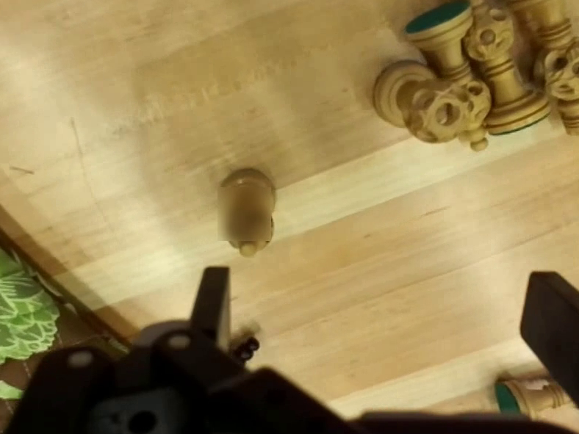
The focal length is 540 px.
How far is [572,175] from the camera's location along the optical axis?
10.68 inches

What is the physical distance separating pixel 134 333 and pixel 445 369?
17.6cm

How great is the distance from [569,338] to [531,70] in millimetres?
153

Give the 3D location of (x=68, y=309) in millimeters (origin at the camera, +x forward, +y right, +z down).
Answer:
(271, -112, 47)

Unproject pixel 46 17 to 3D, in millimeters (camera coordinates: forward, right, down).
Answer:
(236, -106, -87)

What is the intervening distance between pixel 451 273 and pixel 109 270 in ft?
0.588

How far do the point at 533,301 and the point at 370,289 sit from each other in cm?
13.4

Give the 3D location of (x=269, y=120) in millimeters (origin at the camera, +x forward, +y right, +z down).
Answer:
(255, -10, -45)

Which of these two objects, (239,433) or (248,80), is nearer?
(239,433)

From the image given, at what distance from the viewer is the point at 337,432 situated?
8.1cm

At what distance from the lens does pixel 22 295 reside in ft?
0.842

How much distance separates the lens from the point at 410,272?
28.5 centimetres

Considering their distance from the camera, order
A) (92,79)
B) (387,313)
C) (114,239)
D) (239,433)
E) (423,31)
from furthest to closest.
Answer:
(387,313)
(114,239)
(92,79)
(423,31)
(239,433)

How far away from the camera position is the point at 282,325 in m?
0.293

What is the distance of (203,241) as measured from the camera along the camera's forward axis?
27.4 cm

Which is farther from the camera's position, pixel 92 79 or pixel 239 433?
pixel 92 79

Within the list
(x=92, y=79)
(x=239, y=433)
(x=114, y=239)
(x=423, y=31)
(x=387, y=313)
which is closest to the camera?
(x=239, y=433)

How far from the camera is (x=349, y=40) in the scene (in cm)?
24.5

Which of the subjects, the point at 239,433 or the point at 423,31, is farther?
the point at 423,31

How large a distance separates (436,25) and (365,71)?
1.56 inches

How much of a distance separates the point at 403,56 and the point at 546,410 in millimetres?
224

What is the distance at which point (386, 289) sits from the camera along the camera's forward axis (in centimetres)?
28.8

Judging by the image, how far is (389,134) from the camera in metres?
0.260
